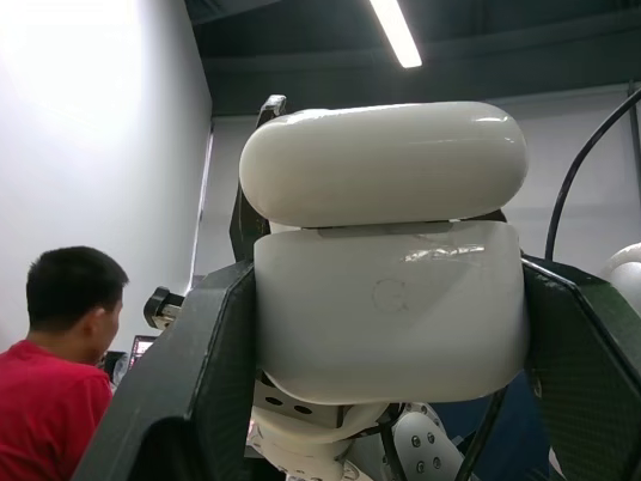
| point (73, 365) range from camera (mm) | 979 |
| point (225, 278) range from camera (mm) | 92 |
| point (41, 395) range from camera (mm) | 913 |
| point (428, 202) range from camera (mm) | 85 |
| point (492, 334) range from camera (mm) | 83 |
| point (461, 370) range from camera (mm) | 83 |
